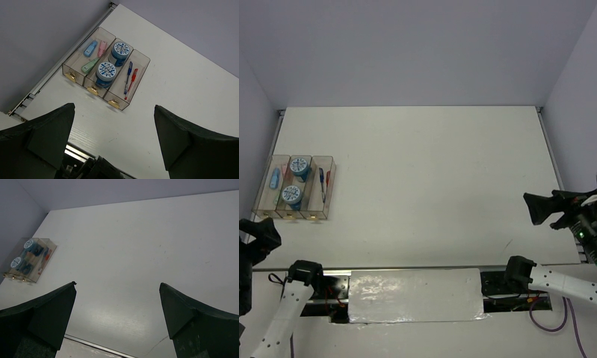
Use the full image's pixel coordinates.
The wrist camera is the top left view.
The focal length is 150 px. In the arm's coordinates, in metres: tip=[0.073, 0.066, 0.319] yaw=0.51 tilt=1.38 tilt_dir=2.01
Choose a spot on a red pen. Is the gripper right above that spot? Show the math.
Red pen: pixel (132, 83)
Going straight down, the gripper lands at: (81, 146)
Offset right in the picture ≈ 0.162 m
Offset up in the picture ≈ 0.235 m
Picture right, in the arm's axes = (cos(yaw), sin(yaw)) = (cos(0.51), sin(0.51)) = (0.873, 0.488)
Picture up, in the arm's axes = (-sin(yaw), cos(yaw)) = (-0.488, 0.873)
Move = offset right * picture right + offset up * picture up = 0.162 * (0.873, 0.488) + 0.235 * (-0.488, 0.873) = (0.027, 0.284) m
New position = tip + move = (0.073, 0.066) + (0.027, 0.284) = (0.100, 0.350) m
Distance to move = sqrt(0.027^2 + 0.284^2) = 0.285 m
Lined up (within 0.02 m)? 0.285 >= 0.02, so no
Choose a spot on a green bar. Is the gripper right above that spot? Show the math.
Green bar: pixel (90, 66)
Going straight down, the gripper lands at: (81, 146)
Offset right in the picture ≈ -0.006 m (measured in the arm's xy plane; from this camera angle, the point appears right of the landing spot)
Offset up in the picture ≈ 0.264 m
Picture right, in the arm's axes = (cos(yaw), sin(yaw)) = (cos(0.51), sin(0.51)) = (0.873, 0.488)
Picture up, in the arm's axes = (-sin(yaw), cos(yaw)) = (-0.488, 0.873)
Move = offset right * picture right + offset up * picture up = -0.006 * (0.873, 0.488) + 0.264 * (-0.488, 0.873) = (-0.134, 0.228) m
New position = tip + move = (0.073, 0.066) + (-0.134, 0.228) = (-0.061, 0.294) m
Distance to move = sqrt((-0.134)^2 + 0.228^2) = 0.264 m
Lined up (within 0.02 m)? 0.264 >= 0.02, so no
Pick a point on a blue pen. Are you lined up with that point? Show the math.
Blue pen: pixel (128, 76)
Going straight down, the gripper lands at: (81, 146)
Offset right in the picture ≈ 0.143 m
Offset up in the picture ≈ 0.257 m
Picture right, in the arm's axes = (cos(yaw), sin(yaw)) = (cos(0.51), sin(0.51)) = (0.873, 0.488)
Picture up, in the arm's axes = (-sin(yaw), cos(yaw)) = (-0.488, 0.873)
Move = offset right * picture right + offset up * picture up = 0.143 * (0.873, 0.488) + 0.257 * (-0.488, 0.873) = (-0.001, 0.294) m
New position = tip + move = (0.073, 0.066) + (-0.001, 0.294) = (0.072, 0.360) m
Distance to move = sqrt((-0.001)^2 + 0.294^2) = 0.294 m
Lined up (within 0.02 m)? 0.294 >= 0.02, so no
